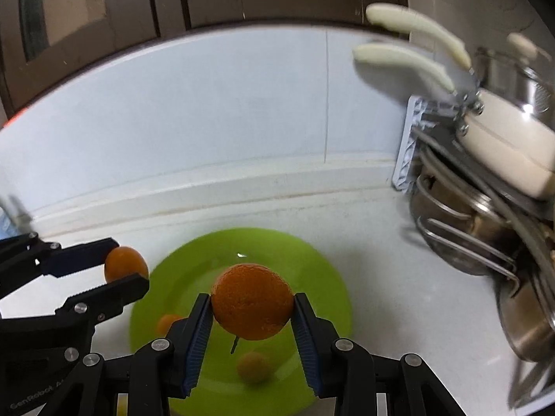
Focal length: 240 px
1. If I drew a straight line from the green plate located at <223, 402> to the orange located at <251, 299>, how long would it be?
A: 130 mm B: 68 mm
A
2. distance from camera to the green plate?
A: 165 mm B: 114 mm
A
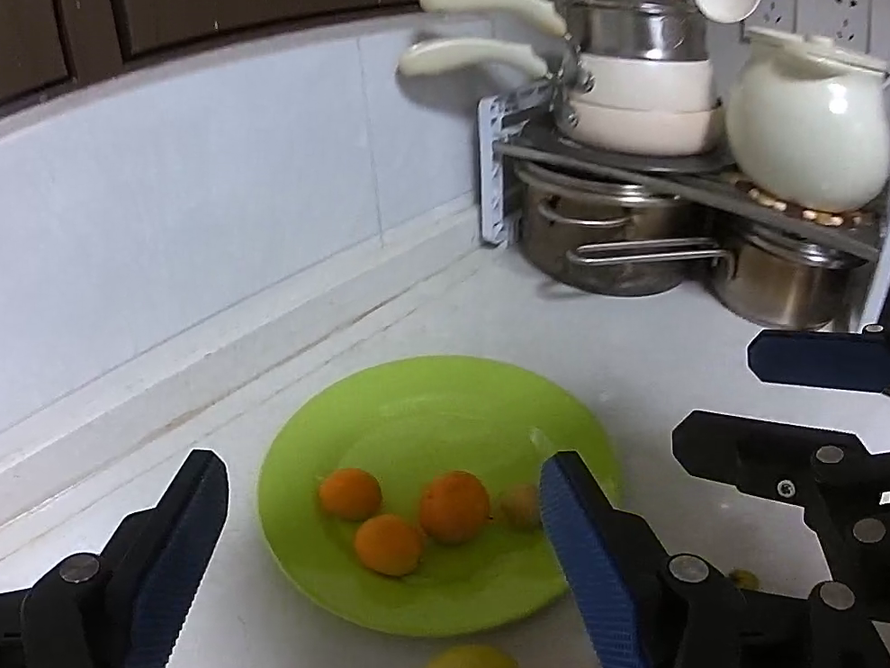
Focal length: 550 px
3. If I drew a straight line from the green plate located at <407, 421> to the small orange fruit located at <452, 502>, how long would it be?
A: 107 mm B: 69 mm
A
4. distance from camera to the green plate?
A: 387 mm B: 189 mm
A
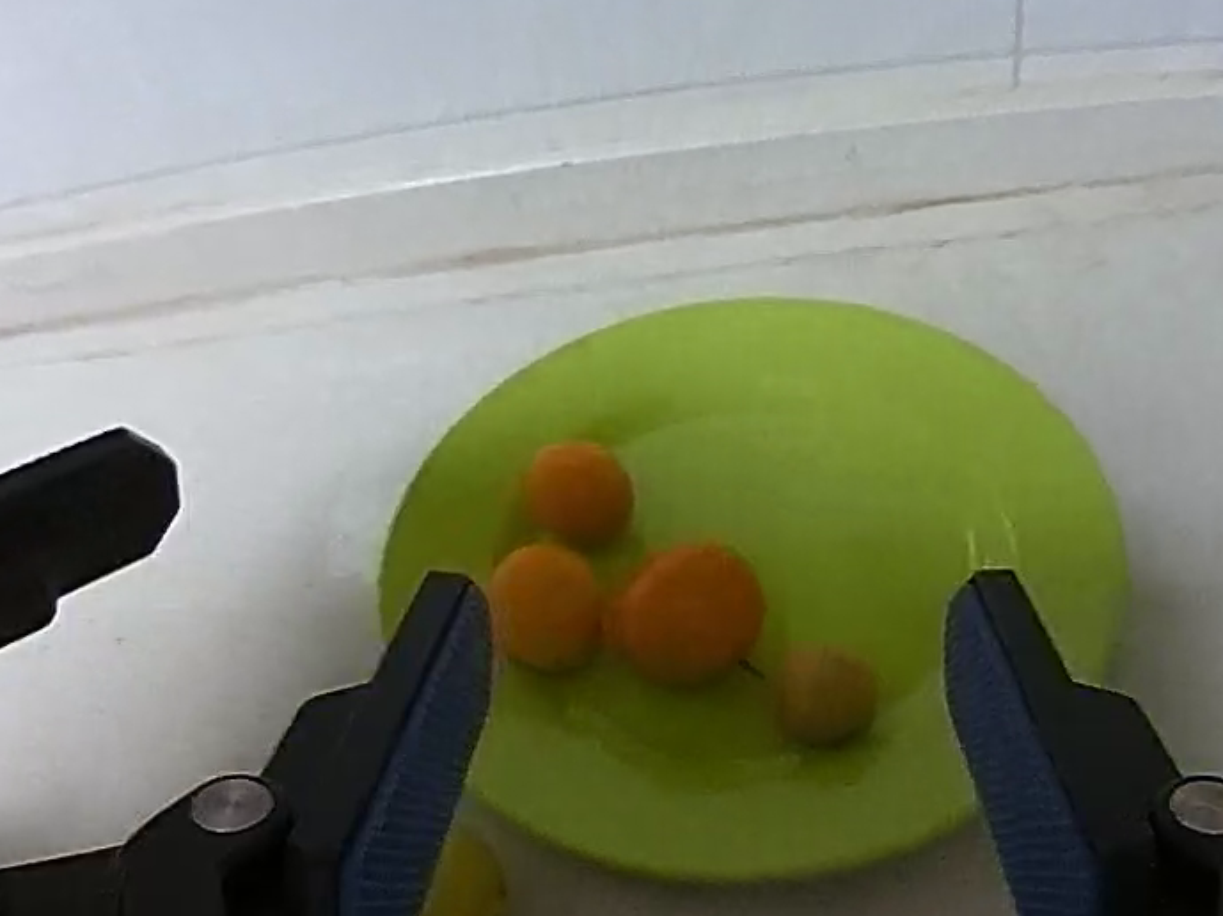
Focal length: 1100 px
5. If I drew a straight line from the large orange located at <687, 613> to the green plate located at <856, 453>, how long would it be?
A: 104 mm B: 59 mm
A
6. distance from camera to the large orange located at <687, 613>?
A: 477 mm B: 812 mm C: 280 mm
C
